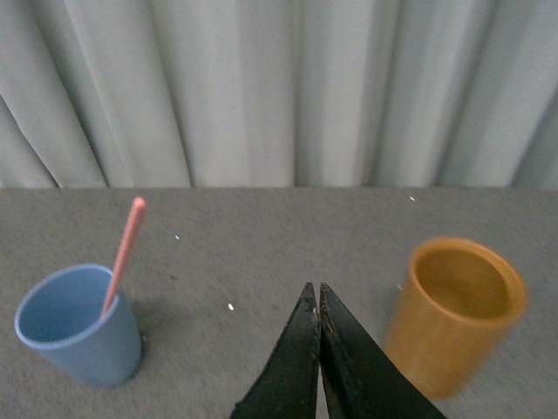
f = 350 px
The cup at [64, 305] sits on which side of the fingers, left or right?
left

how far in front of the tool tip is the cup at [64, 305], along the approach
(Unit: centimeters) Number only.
14.9

